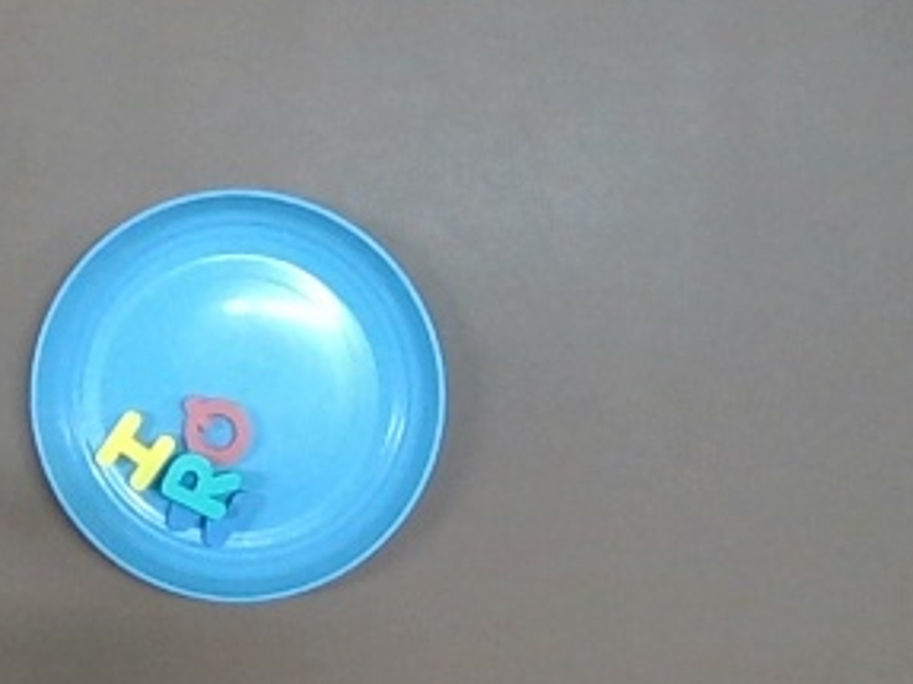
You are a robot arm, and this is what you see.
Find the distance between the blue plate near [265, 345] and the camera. About 60.5 cm.
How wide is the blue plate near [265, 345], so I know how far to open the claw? About 19.6 cm.
